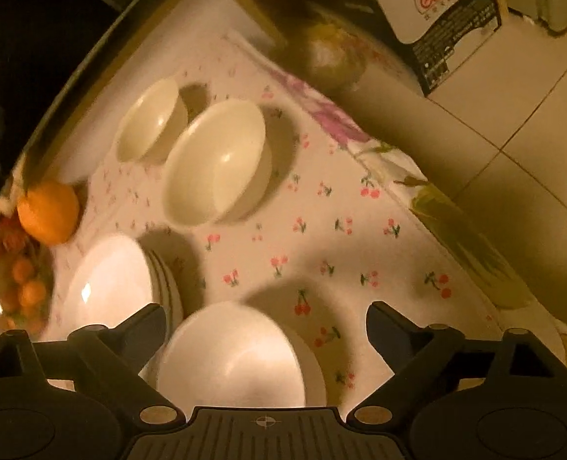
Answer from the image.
How much distance lies between the surface at [506, 64] and the surface at [80, 127], point to point?
Options: 35.4 cm | 50.1 cm | 100.5 cm | 71.0 cm
71.0 cm
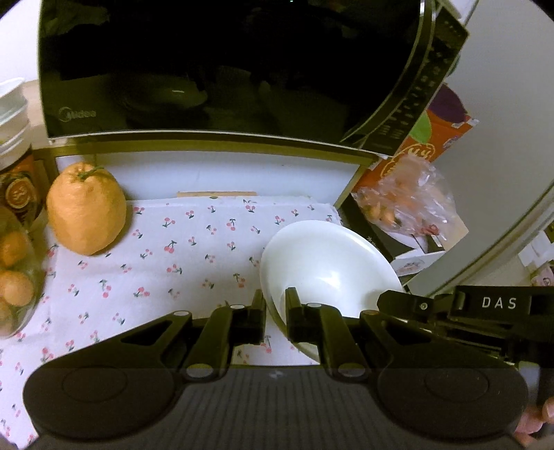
How much distance lies between the surface at [409, 199] and the surface at [469, 200], point to point?
Options: 13.5 cm | 8.5 cm | 33.7 cm | 21.3 cm
21.3 cm
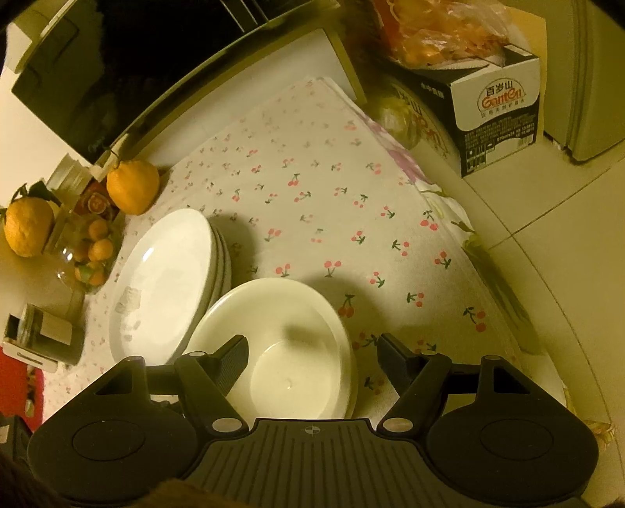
How much distance lies between the surface at [510, 195] and the surface at [475, 372], point to point?
Options: 56.9 cm | 33.9 cm
56.9 cm
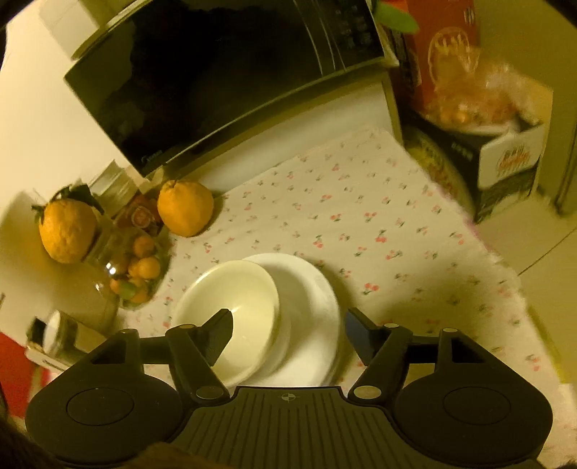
How much distance lies between the surface at [345, 74] and the surface at [98, 210], point to point?
Options: 47.9 cm | 182.3 cm | 74.8 cm | 116.8 cm
47.9 cm
